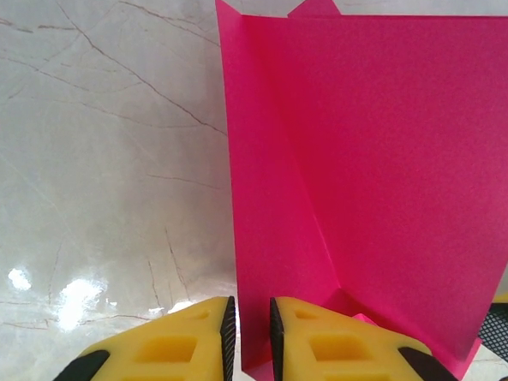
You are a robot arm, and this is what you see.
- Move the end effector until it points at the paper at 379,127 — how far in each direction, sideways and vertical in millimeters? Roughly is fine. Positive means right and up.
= 38, 44
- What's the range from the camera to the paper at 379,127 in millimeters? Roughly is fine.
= 101
